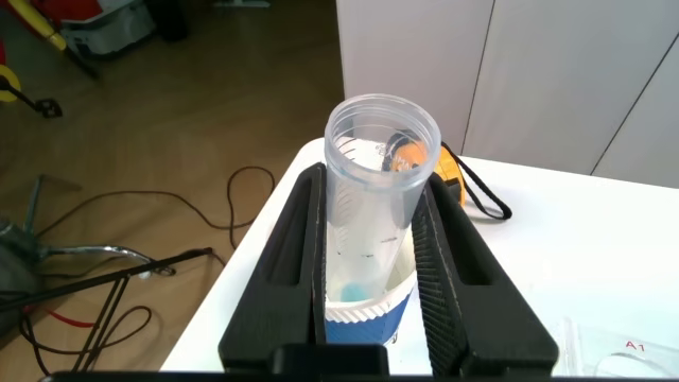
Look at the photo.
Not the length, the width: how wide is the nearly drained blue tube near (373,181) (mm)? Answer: roughly 29 mm
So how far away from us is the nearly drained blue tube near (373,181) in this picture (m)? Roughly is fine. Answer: roughly 0.09 m
